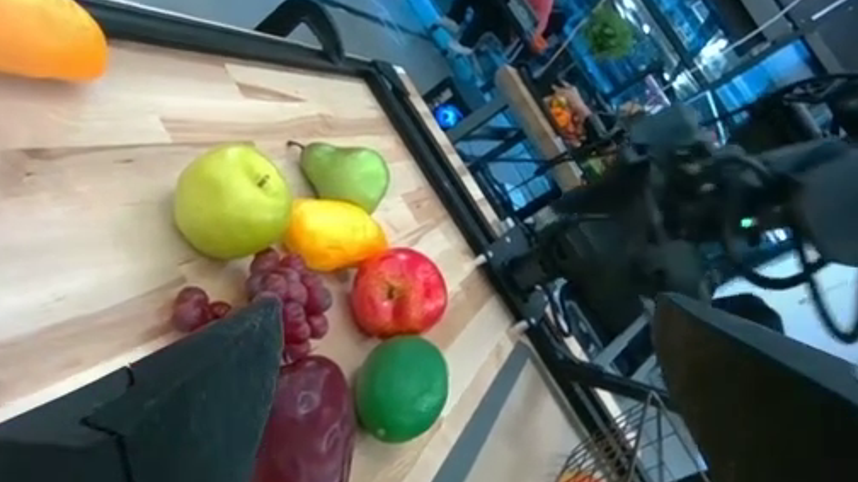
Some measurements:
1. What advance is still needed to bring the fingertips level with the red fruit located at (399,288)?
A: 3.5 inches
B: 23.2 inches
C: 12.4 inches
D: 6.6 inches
C
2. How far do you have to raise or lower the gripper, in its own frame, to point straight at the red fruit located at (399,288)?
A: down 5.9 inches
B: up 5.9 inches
A
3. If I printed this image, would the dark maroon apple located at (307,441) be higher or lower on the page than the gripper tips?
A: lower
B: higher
A
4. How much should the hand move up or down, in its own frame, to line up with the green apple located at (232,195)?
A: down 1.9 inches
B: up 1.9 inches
A
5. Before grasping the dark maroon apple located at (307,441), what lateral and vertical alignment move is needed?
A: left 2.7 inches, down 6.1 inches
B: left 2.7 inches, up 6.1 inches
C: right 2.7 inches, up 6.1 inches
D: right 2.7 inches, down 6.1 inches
A
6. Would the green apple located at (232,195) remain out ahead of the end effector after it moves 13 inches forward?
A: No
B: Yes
A
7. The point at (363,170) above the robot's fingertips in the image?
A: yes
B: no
A
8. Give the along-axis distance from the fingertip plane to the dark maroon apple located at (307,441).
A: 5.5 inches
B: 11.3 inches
A
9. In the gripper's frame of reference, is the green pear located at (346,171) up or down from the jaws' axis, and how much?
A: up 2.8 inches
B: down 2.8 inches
B
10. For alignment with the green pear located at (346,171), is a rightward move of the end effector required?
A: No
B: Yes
A
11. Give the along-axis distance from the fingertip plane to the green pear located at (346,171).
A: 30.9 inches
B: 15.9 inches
B
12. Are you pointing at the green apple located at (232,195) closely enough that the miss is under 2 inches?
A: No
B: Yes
A
